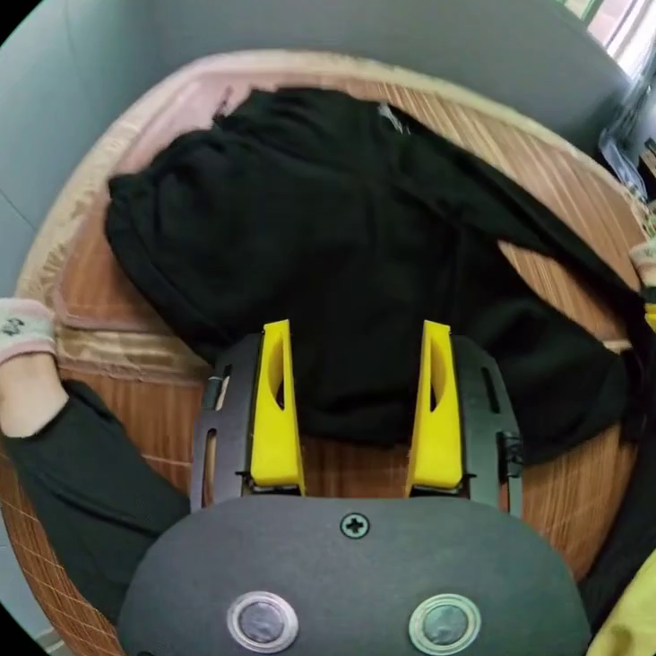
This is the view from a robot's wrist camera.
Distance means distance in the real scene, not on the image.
The distance from the spot at x=332, y=550 to the spot at x=372, y=531 is 9 millimetres.
The spot at x=194, y=369 has a depth from the camera of 222 millimetres.
Of the spot at x=328, y=439 and the spot at x=372, y=531, the one sitting further away is the spot at x=328, y=439.
The segment joining the spot at x=328, y=439 and the spot at x=371, y=486 has a length of 58 millimetres.
Between the spot at x=371, y=486 and the spot at x=332, y=550, the object deeper in the scene is the spot at x=371, y=486.
Looking through the camera, the spot at x=281, y=197 is about 255 millimetres away.
